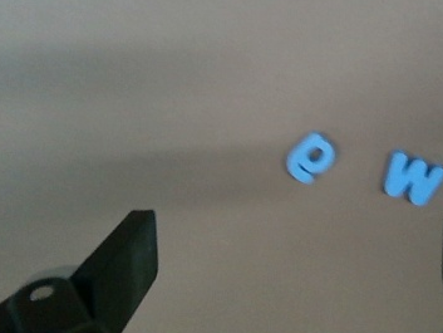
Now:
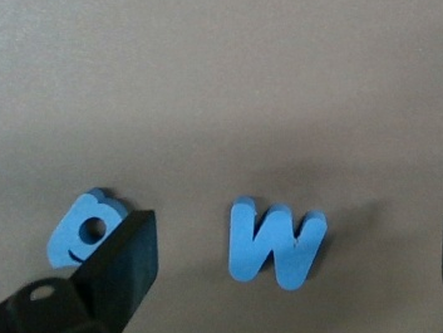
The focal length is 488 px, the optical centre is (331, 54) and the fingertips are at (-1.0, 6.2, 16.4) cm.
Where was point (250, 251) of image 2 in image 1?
[398, 179]
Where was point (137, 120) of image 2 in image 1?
[351, 95]
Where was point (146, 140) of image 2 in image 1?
[353, 108]
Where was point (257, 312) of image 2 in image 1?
[394, 214]
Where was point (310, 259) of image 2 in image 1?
[431, 191]
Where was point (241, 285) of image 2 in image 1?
[389, 197]
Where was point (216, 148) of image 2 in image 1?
[391, 120]
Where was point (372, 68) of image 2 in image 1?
out of view
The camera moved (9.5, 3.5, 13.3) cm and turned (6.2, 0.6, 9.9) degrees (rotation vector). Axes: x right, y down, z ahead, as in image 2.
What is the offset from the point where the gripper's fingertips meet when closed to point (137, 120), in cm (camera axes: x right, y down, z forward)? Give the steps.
In image 1: (351, 95)
Lens distortion: small
With the camera's turn undone = (351, 95) rotated by (-6.2, -0.6, -9.9) degrees = (358, 145)
Parallax in x = 358 − 137 = 221 px
Pixels from centre = 358 − 331 = 27 px
Depth = (focal length × move right − pixels from centre × move ahead) ÷ parallax = (488 × 9.5 − 27 × 13.3) ÷ 221 = (4636 − 359.1) ÷ 221 = 4276.9 ÷ 221 = 19.4 cm
Right of the camera = (x − centre x) × depth ÷ focal length = (137 − 331) × 19.4 ÷ 488 = -7.7 cm
Down from the camera = (y − centre y) × depth ÷ focal length = (120 − 54) × 19.4 ÷ 488 = 2.6 cm
From the fingertips = (right, down, depth) − fingertips = (-7.7, 2.6, 19.4) − (-1.0, 6.2, 16.4) = (-6.7, -3.6, 3.0) cm
Between the fingers? no
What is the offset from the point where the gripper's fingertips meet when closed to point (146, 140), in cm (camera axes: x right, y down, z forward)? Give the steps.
In image 1: (353, 108)
Lens distortion: small
With the camera's turn undone = (353, 108) rotated by (-6.2, -0.6, -9.9) degrees = (362, 158)
Parallax in x = 362 − 146 = 216 px
Pixels from centre = 362 − 331 = 31 px
Depth = (focal length × move right − pixels from centre × move ahead) ÷ parallax = (488 × 9.5 − 31 × 13.3) ÷ 216 = (4636 − 412.3) ÷ 216 = 4223.7 ÷ 216 = 19.6 cm
Right of the camera = (x − centre x) × depth ÷ focal length = (146 − 331) × 19.6 ÷ 488 = -7.4 cm
Down from the camera = (y − centre y) × depth ÷ focal length = (140 − 54) × 19.6 ÷ 488 = 3.5 cm
From the fingertips = (right, down, depth) − fingertips = (-7.4, 3.5, 19.6) − (-1.0, 6.2, 16.4) = (-6.4, -2.7, 3.2) cm
Between the fingers? no
